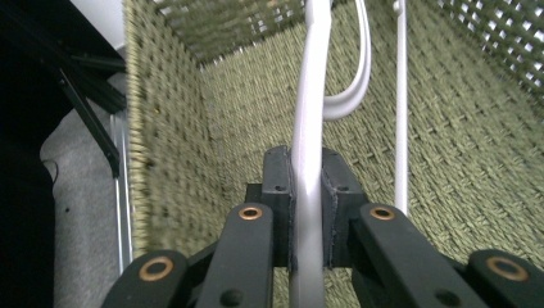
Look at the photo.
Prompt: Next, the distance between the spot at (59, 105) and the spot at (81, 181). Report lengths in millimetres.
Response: around 319 millimetres

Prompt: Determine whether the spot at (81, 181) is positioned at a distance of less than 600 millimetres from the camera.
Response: no

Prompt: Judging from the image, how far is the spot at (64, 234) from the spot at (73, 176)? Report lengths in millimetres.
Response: around 247 millimetres

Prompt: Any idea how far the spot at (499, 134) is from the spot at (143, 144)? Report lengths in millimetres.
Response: around 242 millimetres

